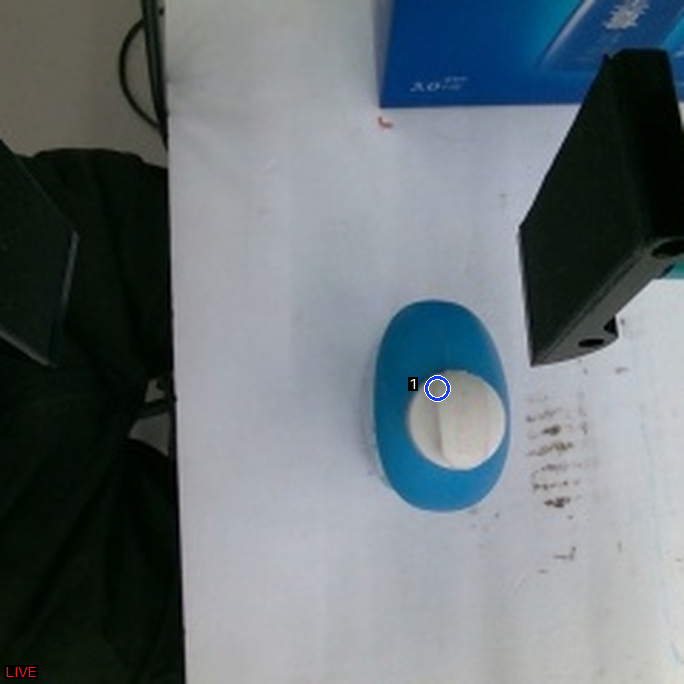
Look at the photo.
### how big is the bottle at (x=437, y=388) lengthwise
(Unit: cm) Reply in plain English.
I'd say 8.3 cm.

